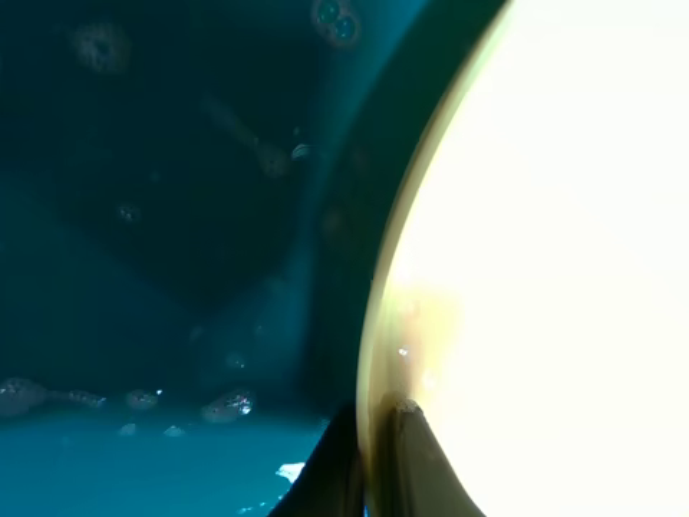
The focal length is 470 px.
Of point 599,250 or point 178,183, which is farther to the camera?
point 599,250

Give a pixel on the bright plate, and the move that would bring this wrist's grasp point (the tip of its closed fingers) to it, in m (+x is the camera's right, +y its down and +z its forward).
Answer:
(603, 259), offset (0.048, -0.034, -0.002)

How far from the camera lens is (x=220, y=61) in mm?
63

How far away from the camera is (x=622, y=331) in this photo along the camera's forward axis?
10.4 centimetres

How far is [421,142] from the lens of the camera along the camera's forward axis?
75 millimetres

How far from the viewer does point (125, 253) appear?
7.2 cm

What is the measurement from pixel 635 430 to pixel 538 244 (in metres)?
0.075

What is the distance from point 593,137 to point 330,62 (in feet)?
0.164

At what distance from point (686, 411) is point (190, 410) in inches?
5.20

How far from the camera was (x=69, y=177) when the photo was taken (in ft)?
0.216

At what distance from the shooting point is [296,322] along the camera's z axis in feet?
0.272

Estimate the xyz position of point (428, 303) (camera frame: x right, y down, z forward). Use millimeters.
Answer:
(16, 9, 88)

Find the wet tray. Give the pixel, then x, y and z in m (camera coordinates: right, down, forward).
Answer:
(129, 216), at (-0.031, -0.006, 0.069)

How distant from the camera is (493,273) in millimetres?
88

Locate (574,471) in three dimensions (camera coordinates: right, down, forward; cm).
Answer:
(6.3, 5.8, 12.2)

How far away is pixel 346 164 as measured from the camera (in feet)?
0.240

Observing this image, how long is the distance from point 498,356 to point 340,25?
71mm

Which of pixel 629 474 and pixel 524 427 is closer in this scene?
pixel 524 427
